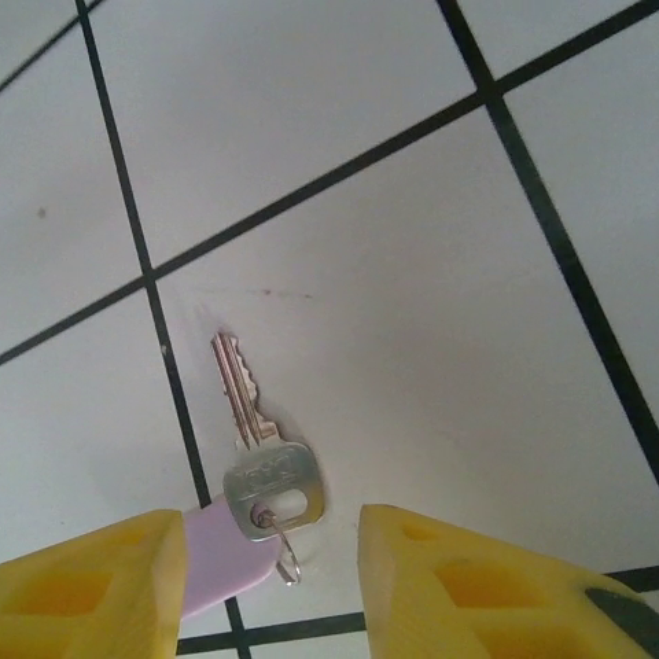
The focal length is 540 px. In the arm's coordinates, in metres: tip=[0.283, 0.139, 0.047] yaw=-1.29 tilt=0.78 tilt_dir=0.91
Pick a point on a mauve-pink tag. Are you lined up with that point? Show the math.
Mauve-pink tag: at (227, 545)
Spot straight below the gripper: (345, 505)
Error right in the image: about -0.030 m
Error up in the image: about -0.011 m
Image right, in the arm's axes = (cos(yaw), sin(yaw)) = (cos(-1.29), sin(-1.29)) = (0.277, -0.961)
Image up, in the arm's axes = (-sin(yaw), cos(yaw)) = (0.961, 0.277)
Move = error right * image right + error up * image up = -0.030 * (0.277, -0.961) + (-0.011) * (0.961, 0.277) = (-0.019, 0.026) m
Target = tip + move = (0.283, 0.139) + (-0.019, 0.026) = (0.264, 0.165) m
Length of the move = sqrt((-0.019)^2 + 0.026^2) = 0.032 m
Lined up (within 0.02 m)? 0.032 >= 0.02, so no
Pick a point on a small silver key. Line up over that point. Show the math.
Small silver key: at (265, 474)
Spot straight below the gripper: (345, 505)
Error right in the image: about -0.020 m
Error up in the image: about 0.007 m
Image right, in the arm's axes = (cos(yaw), sin(yaw)) = (cos(-1.29), sin(-1.29)) = (0.277, -0.961)
Image up, in the arm's axes = (-sin(yaw), cos(yaw)) = (0.961, 0.277)
Move = error right * image right + error up * image up = -0.020 * (0.277, -0.961) + 0.007 * (0.961, 0.277) = (0.001, 0.021) m
Target = tip + move = (0.283, 0.139) + (0.001, 0.021) = (0.284, 0.160) m
Length of the move = sqrt(0.001^2 + 0.021^2) = 0.021 m
Lined up before moving (within 0.02 m)? 0.021 >= 0.02, so no
